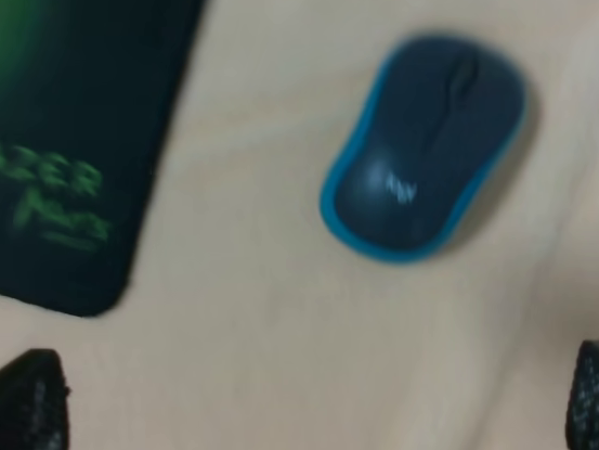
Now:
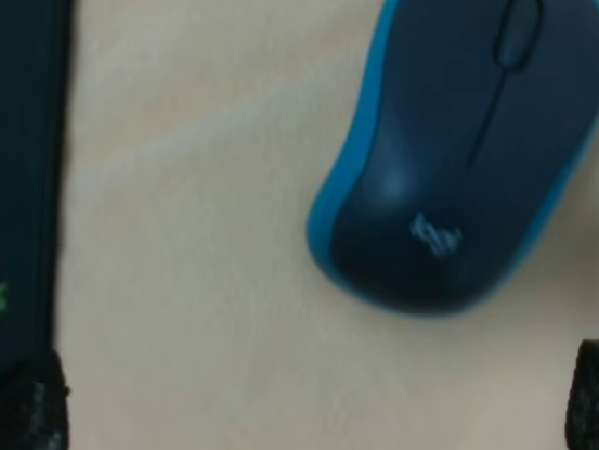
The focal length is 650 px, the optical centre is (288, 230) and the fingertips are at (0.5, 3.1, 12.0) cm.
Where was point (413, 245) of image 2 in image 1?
[386, 194]
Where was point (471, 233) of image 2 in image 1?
[423, 192]
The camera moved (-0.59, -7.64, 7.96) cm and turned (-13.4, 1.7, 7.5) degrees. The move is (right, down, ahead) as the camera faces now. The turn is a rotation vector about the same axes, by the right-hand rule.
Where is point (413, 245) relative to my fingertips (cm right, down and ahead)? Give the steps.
Match in image 1: (386, 194)
Lens distortion: small
Corrected for the turn = (386, 194) rotated by (13.4, -1.7, -7.5) degrees = (354, 25)
Parallax in y = 25 - 245 = -220 px
Pixels from centre = 25 - 230 = -205 px
Depth = (focal length × move down - pixels from centre × move ahead) / parallax = (650 × (-7.64) - (-205) × 7.96) / (-220) = (-4966 - (-1631.8)) / (-220) = -3334.2 / (-220) = 15.2 cm
Right of the camera = (x - centre x) × depth / focal length = (413 - 288) × 15.2 / 650 = 2.9 cm
Down from the camera = (y - centre y) × depth / focal length = (245 - 230) × 15.2 / 650 = 0.4 cm
From the fingertips = (right, down, depth) - fingertips = (2.9, 0.4, 15.2) - (0.5, 3.1, 12.0) = (2.4, -2.7, 3.2) cm
Between the fingers? no
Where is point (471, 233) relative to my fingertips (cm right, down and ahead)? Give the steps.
Match in image 1: (423, 192)
Lens distortion: small
Corrected for the turn = (423, 192) rotated by (13.4, -1.7, -7.5) degrees = (392, 18)
Parallax in y = 18 - 233 = -215 px
Pixels from centre = 18 - 230 = -212 px
Depth = (focal length × move down - pixels from centre × move ahead) / parallax = (650 × (-7.64) - (-212) × 7.96) / (-215) = (-4966 - (-1687.52)) / (-215) = -3278.48 / (-215) = 15.2 cm
Right of the camera = (x - centre x) × depth / focal length = (471 - 288) × 15.2 / 650 = 4.3 cm
Down from the camera = (y - centre y) × depth / focal length = (233 - 230) × 15.2 / 650 = 0.1 cm
From the fingertips = (right, down, depth) - fingertips = (4.3, 0.1, 15.2) - (0.5, 3.1, 12.0) = (3.8, -3.0, 3.2) cm
Between the fingers? no
